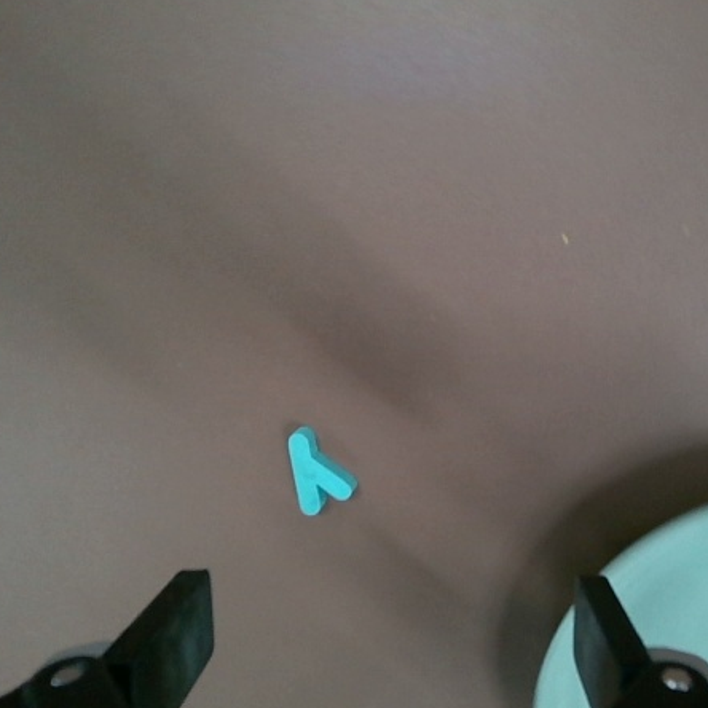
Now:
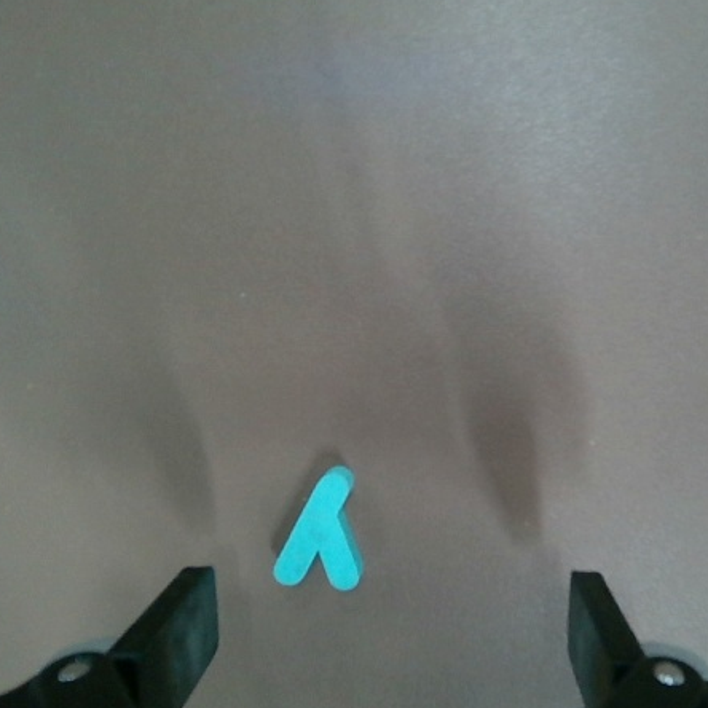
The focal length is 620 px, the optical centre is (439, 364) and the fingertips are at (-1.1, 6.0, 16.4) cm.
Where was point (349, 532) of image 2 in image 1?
[330, 464]
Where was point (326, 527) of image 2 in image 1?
[312, 468]
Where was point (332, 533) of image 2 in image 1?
[318, 470]
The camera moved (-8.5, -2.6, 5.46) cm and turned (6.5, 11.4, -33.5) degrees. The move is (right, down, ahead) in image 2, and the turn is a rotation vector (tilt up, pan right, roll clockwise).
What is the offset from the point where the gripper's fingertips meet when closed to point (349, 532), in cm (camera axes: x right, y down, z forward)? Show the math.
Match in image 1: (330, 464)
Lens distortion: small
Without the rotation = (330, 464) rotated by (-6.5, -11.4, 33.5) degrees = (137, 421)
Parallax in x = 137 - 349 = -212 px
Pixels from centre = 137 - 439 = -302 px
Depth = (focal length · move right - pixels from centre · move ahead) / parallax = (620 · (-8.5) - (-302) · 5.46) / (-212) = (-5270 - (-1648.92)) / (-212) = -3621.08 / (-212) = 17.1 cm
Right of the camera = (x - centre x) · depth / focal length = (349 - 439) · 17.1 / 620 = -2.5 cm
Down from the camera = (y - centre y) · depth / focal length = (532 - 364) · 17.1 / 620 = 4.6 cm
From the fingertips = (right, down, depth) - fingertips = (-2.5, 4.6, 17.1) - (-1.1, 6.0, 16.4) = (-1.4, -1.4, 0.7) cm
Between the fingers? maybe
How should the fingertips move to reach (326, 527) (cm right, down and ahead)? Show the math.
Match in image 1: (312, 468)
Lens distortion: small
Without the rotation = (312, 468) rotated by (-6.5, -11.4, 33.5) degrees = (117, 414)
Parallax in x = 117 - 326 = -209 px
Pixels from centre = 117 - 439 = -322 px
Depth = (focal length · move right - pixels from centre · move ahead) / parallax = (620 · (-8.5) - (-322) · 5.46) / (-209) = (-5270 - (-1758.12)) / (-209) = -3511.88 / (-209) = 16.8 cm
Right of the camera = (x - centre x) · depth / focal length = (326 - 439) · 16.8 / 620 = -3.1 cm
Down from the camera = (y - centre y) · depth / focal length = (527 - 364) · 16.8 / 620 = 4.4 cm
From the fingertips = (right, down, depth) - fingertips = (-3.1, 4.4, 16.8) - (-1.1, 6.0, 16.4) = (-2.0, -1.6, 0.4) cm
Between the fingers? maybe
